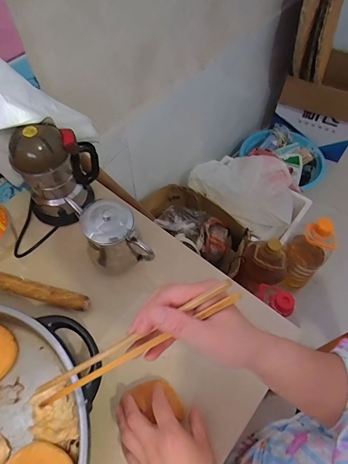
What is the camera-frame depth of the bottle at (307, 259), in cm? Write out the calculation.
Edge pixels: (333, 223), (278, 285)
True size across the line of sight ≈ 29.9 cm
Apparent size = sqrt((333 - 278)^2 + (285 - 223)^2) = 83 px
Focal length ≈ 310 px
Depth = focal length * true size / apparent size = 310 * 29.9 / 83 = 111.7 cm
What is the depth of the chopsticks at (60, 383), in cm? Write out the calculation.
Edge pixels: (32, 402), (229, 294)
True size across the line of sight ≈ 21.5 cm
Apparent size = sqrt((229 - 32)^2 + (402 - 294)^2) = 225 px
Depth = focal length * true size / apparent size = 310 * 21.5 / 225 = 29.6 cm
